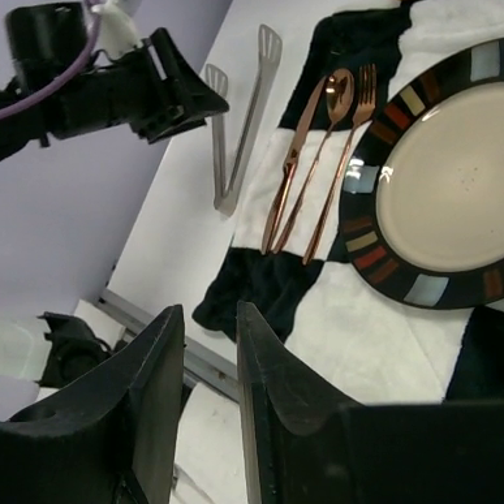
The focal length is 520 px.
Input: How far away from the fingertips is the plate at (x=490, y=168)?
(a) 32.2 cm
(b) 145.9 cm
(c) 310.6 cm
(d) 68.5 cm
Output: (a)
